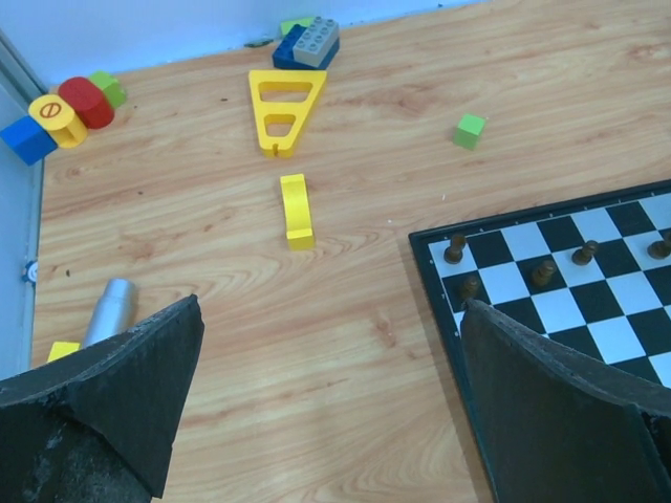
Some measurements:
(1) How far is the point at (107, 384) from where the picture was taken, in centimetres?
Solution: 8.6 cm
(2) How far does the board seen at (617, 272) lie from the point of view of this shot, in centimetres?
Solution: 40.4 cm
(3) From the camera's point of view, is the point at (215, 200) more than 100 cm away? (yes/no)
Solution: no
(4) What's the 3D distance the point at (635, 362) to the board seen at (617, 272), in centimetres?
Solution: 8.1 cm
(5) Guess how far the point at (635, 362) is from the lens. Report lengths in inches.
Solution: 14.4 in
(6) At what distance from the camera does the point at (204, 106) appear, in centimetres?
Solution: 55.3 cm
